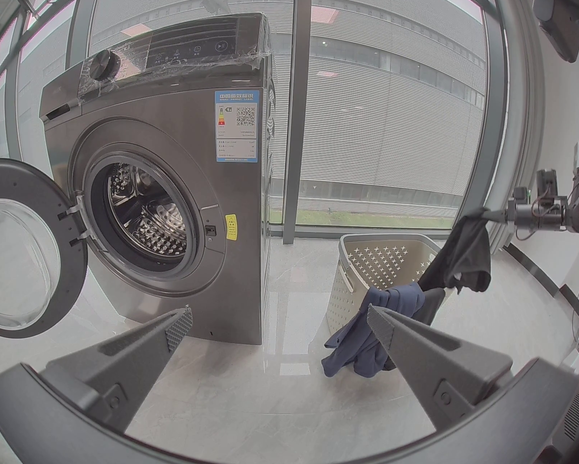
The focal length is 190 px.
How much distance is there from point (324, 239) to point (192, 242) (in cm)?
96.6

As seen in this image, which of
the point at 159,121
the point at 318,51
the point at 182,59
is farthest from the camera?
the point at 318,51

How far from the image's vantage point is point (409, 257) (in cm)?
66.7

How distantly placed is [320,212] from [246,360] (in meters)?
0.945

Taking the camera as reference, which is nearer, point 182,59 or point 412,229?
point 182,59

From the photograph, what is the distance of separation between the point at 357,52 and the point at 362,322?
48.65 inches

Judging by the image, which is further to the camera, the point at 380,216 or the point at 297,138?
the point at 380,216

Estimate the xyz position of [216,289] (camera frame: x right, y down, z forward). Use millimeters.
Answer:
(-175, 141, 428)

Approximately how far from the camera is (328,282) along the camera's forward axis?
2.936 feet

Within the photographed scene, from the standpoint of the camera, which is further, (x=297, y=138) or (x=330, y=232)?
(x=330, y=232)

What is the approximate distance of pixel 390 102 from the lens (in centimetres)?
87.6

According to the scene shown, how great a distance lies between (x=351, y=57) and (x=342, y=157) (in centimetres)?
57.9

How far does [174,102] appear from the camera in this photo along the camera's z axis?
217 millimetres

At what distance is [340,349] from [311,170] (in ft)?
3.038

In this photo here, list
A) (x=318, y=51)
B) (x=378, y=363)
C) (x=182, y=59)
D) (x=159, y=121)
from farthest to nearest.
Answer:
(x=318, y=51) → (x=378, y=363) → (x=159, y=121) → (x=182, y=59)

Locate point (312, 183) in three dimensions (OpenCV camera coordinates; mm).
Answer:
(145, -297, 1127)

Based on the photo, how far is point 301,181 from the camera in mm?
1117

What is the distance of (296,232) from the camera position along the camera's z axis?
1189 mm

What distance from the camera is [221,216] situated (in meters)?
0.330

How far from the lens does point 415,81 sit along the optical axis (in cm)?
80.0

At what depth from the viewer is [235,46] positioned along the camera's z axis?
178mm

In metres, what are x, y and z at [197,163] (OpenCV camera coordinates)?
(-0.152, -0.113, 0.275)

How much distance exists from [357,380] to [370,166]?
3.589ft
